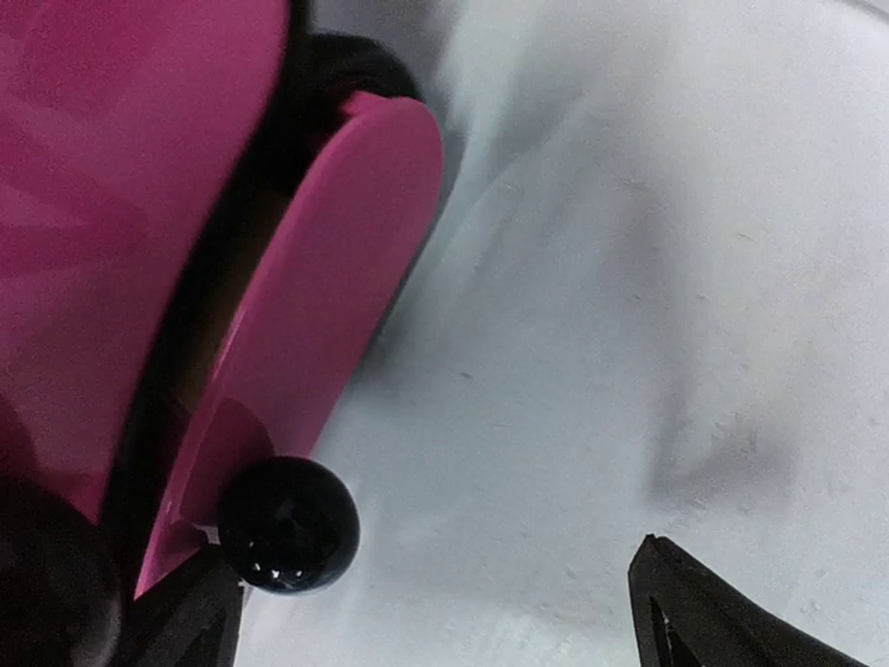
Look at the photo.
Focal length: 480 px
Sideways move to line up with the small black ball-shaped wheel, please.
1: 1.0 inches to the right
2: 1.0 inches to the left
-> 2
